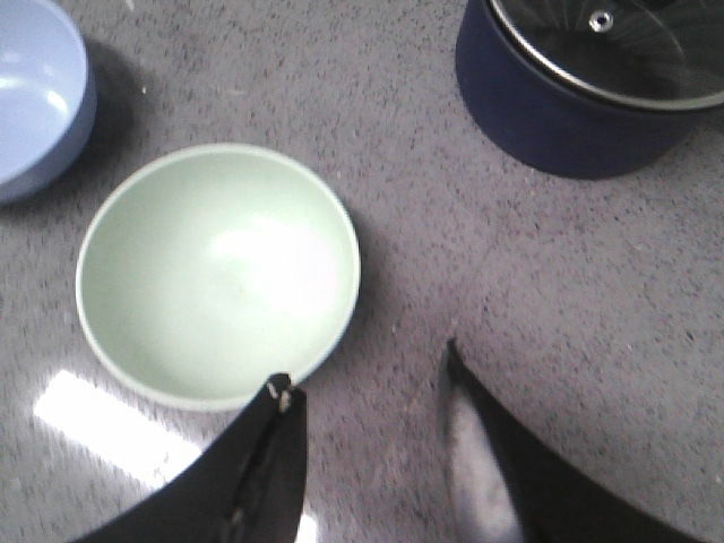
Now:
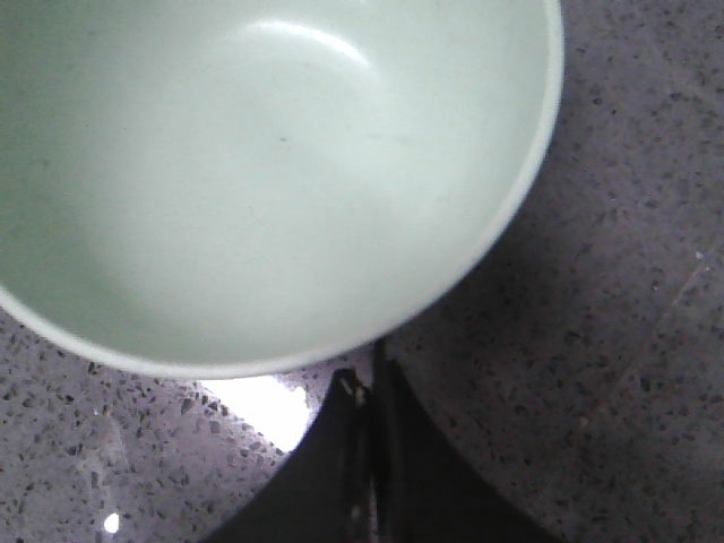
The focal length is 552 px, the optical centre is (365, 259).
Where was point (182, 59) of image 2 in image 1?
[186, 252]
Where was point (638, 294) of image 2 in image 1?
[427, 346]
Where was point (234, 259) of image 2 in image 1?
[227, 355]
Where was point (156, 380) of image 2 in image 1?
[192, 423]
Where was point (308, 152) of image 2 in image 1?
[259, 294]
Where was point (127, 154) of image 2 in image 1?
[164, 307]
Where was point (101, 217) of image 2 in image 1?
[159, 343]
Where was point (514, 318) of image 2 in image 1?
[370, 365]
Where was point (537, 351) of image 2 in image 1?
[383, 380]
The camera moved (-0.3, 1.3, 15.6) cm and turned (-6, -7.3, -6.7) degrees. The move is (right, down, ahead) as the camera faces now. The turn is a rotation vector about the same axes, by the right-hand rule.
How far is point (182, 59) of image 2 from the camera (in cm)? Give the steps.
Same point in image 1: (186, 252)
Lens distortion: small
With the camera's turn undone = (186, 252) rotated by (6, 7.3, 6.7) degrees = (265, 179)
Shift in y = 179 - 59 = 120 px
Pixels from centre = 179 - 259 = -80 px
Depth = (focal length * move down - pixels from centre * move ahead) / shift = (552 * 1.3 - (-80) * 15.6) / 120 = (717.6 - (-1248)) / 120 = 1965.6 / 120 = 16.4 cm
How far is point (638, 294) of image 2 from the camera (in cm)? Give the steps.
Same point in image 1: (427, 346)
Lens distortion: small
With the camera's turn undone = (427, 346) rotated by (6, 7.3, 6.7) degrees = (491, 300)
Shift in x = 491 - 638 = -147 px
Pixels from centre = 491 - 365 = 126 px
Depth = (focal length * move right - pixels from centre * move ahead) / shift = (552 * (-0.3) - 126 * 15.6) / (-147) = (-165.6 - 1965.6) / (-147) = -2131.2 / (-147) = 14.5 cm
